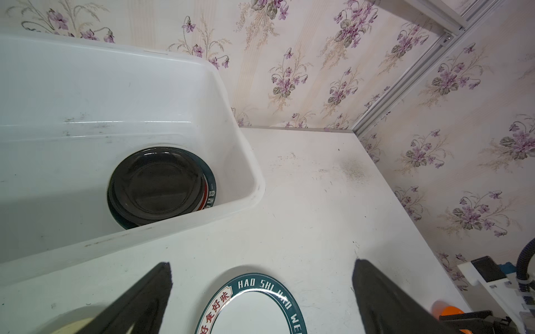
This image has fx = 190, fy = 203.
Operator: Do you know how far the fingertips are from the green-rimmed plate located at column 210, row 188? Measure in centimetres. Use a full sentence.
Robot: The straight-line distance between the gripper tips and the green-rimmed plate located at column 210, row 188 is 29.9cm.
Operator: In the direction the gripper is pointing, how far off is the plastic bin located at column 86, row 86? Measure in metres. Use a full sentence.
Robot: The forward offset of the plastic bin located at column 86, row 86 from the gripper's fingertips along the gripper's pointing direction is 0.285m.
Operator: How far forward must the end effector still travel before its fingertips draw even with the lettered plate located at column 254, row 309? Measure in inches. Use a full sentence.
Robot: To be level with the lettered plate located at column 254, row 309, the gripper must still advance 4.3in.
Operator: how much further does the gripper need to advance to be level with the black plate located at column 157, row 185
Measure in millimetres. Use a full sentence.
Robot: Along the tool axis, the black plate located at column 157, row 185 sits beyond the tool tip by 226mm.
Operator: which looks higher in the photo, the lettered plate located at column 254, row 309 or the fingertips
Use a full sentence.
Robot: The fingertips are higher in the photo.
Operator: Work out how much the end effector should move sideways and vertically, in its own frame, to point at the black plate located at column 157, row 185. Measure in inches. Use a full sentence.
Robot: In the gripper's own frame, pointing the fingers straight at the black plate located at column 157, row 185 calls for a shift of 7.6in to the left and 3.8in down.
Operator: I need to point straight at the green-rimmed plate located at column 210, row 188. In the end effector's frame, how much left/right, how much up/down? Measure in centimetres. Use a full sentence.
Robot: To line the gripper up with the green-rimmed plate located at column 210, row 188 in its own frame, it should move 10.7cm to the left and 12.0cm down.
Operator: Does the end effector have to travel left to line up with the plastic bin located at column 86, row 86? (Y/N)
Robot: Y
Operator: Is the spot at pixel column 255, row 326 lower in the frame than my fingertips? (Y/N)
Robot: Y.
